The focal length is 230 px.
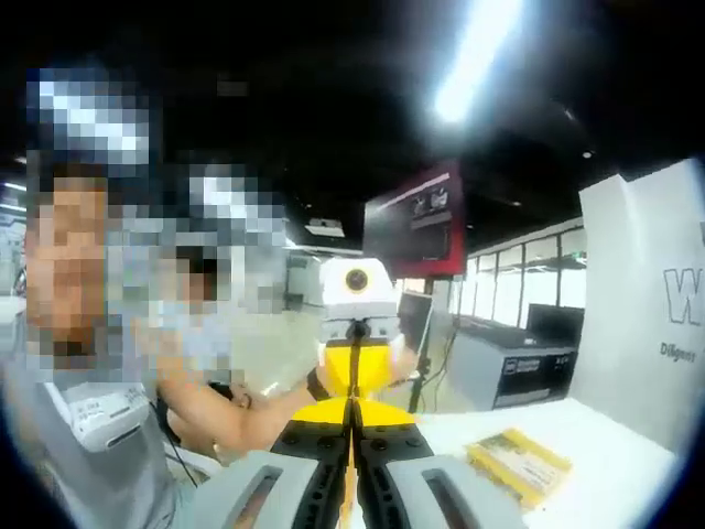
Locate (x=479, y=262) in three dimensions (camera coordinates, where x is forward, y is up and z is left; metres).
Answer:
(4.729, 0.522, -2.887)

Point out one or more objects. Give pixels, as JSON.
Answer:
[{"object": "yellow box", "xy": [518, 464]}]

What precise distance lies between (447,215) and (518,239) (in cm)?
409.6

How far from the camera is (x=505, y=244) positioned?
12.613 feet

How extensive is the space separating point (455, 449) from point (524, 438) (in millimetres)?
188

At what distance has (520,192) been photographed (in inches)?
84.20

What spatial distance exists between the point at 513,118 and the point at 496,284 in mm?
3535

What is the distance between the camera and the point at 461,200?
51.6 centimetres

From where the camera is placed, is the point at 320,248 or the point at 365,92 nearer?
the point at 365,92

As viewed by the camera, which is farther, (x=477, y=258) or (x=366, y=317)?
(x=477, y=258)

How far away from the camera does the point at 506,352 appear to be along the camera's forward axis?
1.646 m

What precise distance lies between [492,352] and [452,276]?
177.9 centimetres

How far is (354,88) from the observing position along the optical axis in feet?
4.428

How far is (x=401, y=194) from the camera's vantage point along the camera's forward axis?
0.751 meters

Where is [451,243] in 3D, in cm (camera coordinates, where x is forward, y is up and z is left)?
(54.4, 10.8, -24.7)

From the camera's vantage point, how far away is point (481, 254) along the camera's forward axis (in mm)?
4668

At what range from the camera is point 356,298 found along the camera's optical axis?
0.238 m

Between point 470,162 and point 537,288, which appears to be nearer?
point 470,162
